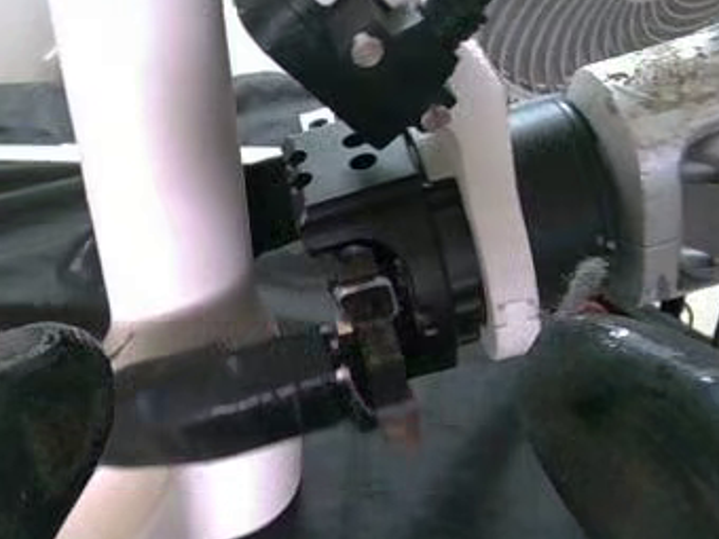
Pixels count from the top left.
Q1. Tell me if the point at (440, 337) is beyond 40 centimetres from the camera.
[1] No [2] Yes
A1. 1

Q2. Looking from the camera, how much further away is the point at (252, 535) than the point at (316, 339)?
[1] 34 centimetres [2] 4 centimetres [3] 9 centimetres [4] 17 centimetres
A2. 3

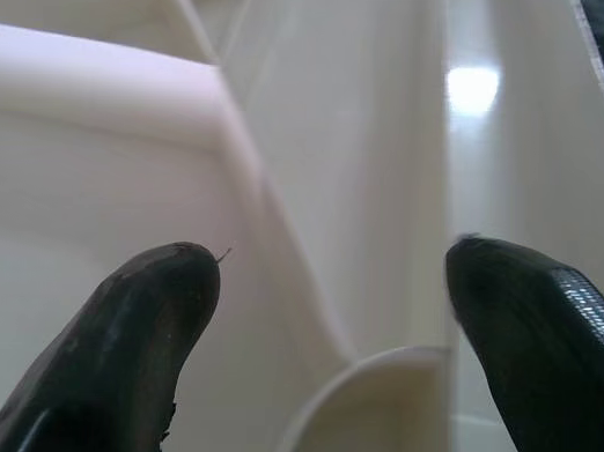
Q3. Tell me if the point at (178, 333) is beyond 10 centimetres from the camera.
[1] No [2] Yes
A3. 1

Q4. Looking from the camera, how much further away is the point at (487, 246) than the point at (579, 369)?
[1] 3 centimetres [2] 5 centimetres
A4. 1

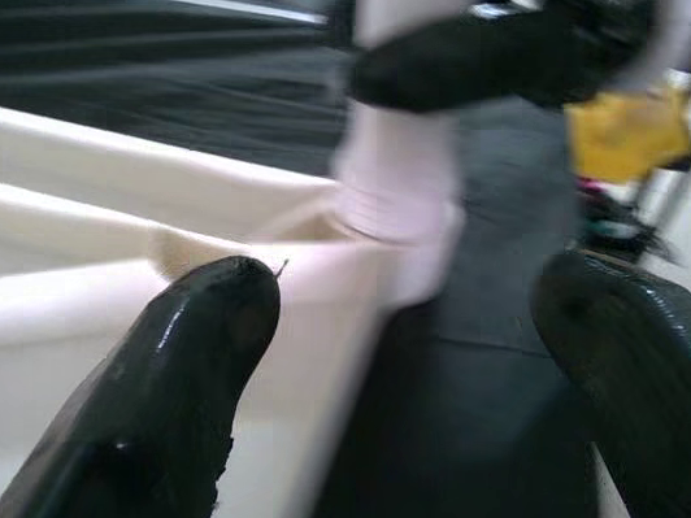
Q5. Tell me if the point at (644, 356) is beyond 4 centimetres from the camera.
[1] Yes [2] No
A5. 1

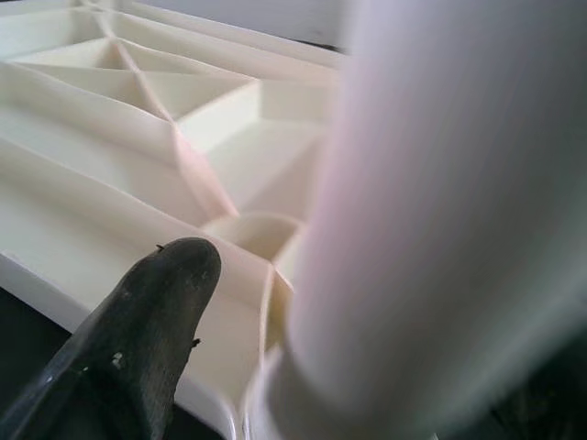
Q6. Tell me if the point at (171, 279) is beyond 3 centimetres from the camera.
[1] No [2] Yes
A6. 2

